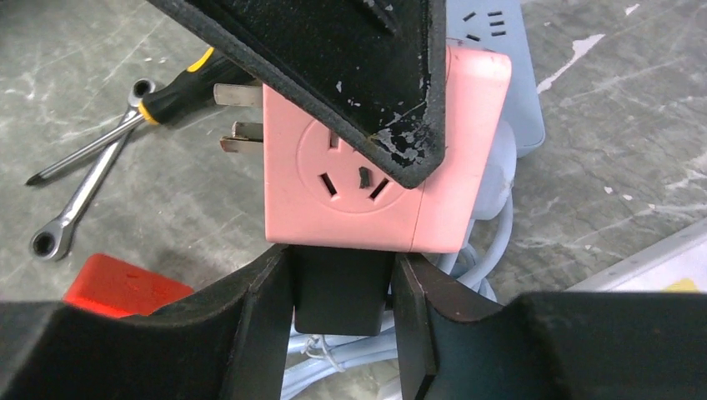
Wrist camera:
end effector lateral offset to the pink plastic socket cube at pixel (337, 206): Left by 0.1 centimeters.
